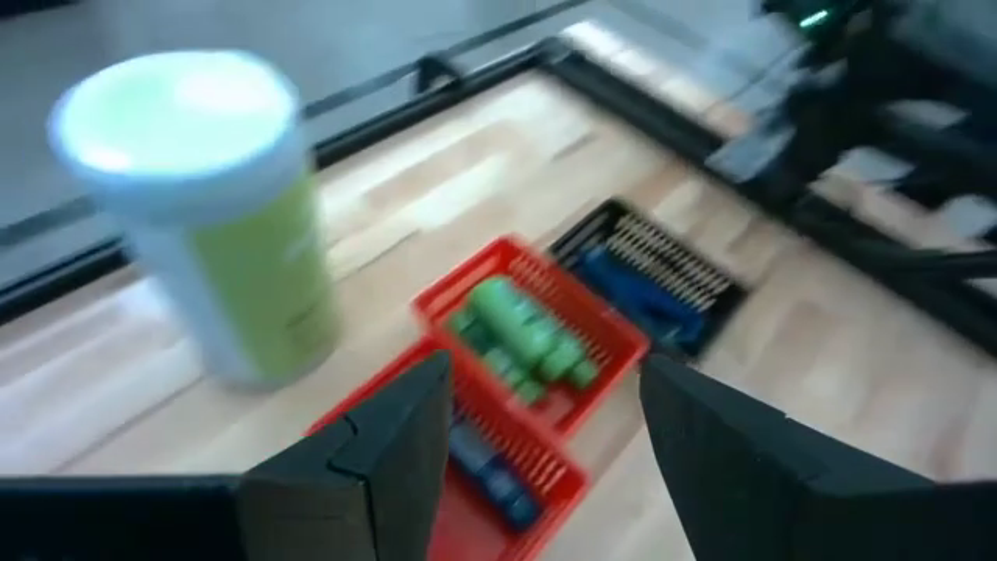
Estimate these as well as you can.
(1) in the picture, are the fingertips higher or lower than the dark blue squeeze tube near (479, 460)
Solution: In the picture, the fingertips appear higher than the dark blue squeeze tube near (479, 460).
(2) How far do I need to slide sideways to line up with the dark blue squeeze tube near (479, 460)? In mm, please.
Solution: Roughly 28 mm left.
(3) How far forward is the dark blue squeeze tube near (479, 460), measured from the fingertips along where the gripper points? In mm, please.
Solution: Something like 195 mm.
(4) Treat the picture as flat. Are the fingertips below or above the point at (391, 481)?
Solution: The fingertips appear above the point at (391, 481) in the picture.
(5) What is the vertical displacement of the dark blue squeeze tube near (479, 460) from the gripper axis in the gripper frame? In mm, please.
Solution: It's 182 mm down.
